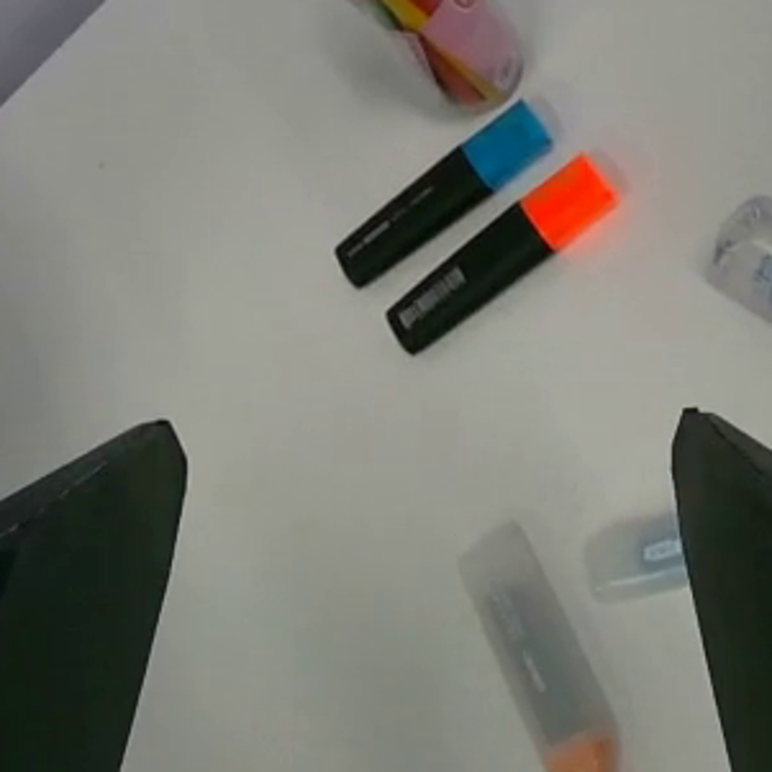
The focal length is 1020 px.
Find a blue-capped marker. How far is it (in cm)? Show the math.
Position in the image: (516, 139)
Edges: (344, 269), (542, 119)
Apparent span = sqrt((542 - 344)**2 + (269 - 119)**2) = 248 px
Physical span ~ 10.5 cm
Depth = focal length * physical span / apparent span = 1020 * 10.5 / 248 = 43.2 cm
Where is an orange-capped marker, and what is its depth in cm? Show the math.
Position in the image: (568, 203)
Edges: (396, 334), (602, 177)
Apparent span = sqrt((602 - 396)**2 + (334 - 177)**2) = 259 px
Physical span ~ 10.4 cm
Depth = focal length * physical span / apparent span = 1020 * 10.4 / 259 = 41.0 cm
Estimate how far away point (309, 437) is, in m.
0.432
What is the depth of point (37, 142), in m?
0.586
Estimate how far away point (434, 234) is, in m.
0.435
